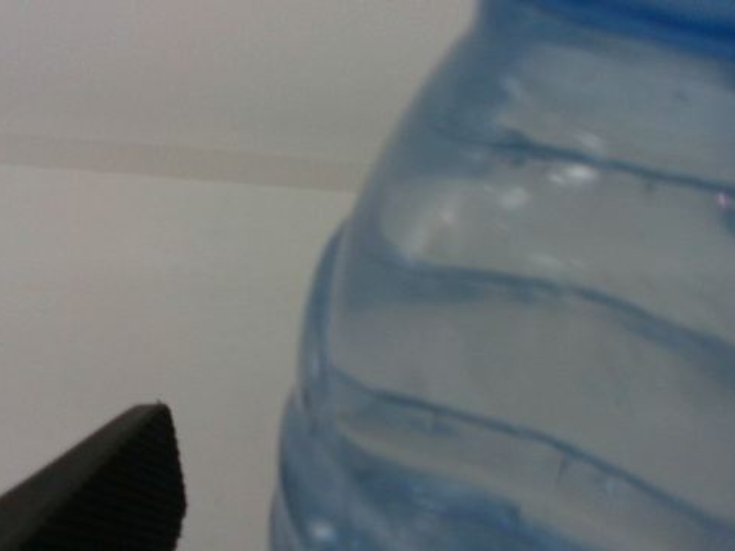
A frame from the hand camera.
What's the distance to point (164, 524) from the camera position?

0.118 m or so.

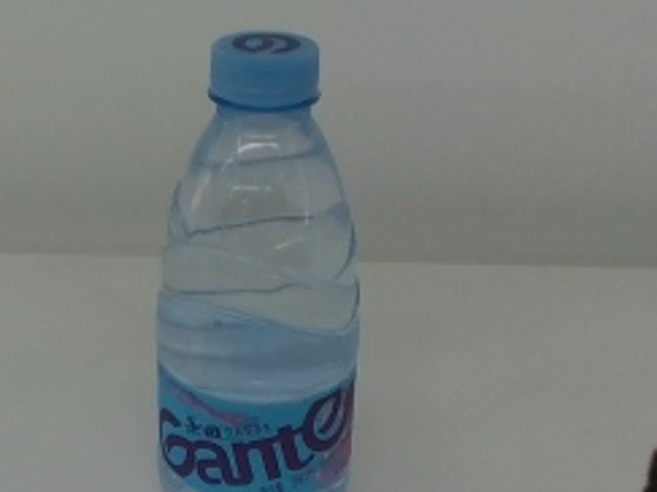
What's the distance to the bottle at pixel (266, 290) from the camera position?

0.350 m or so.

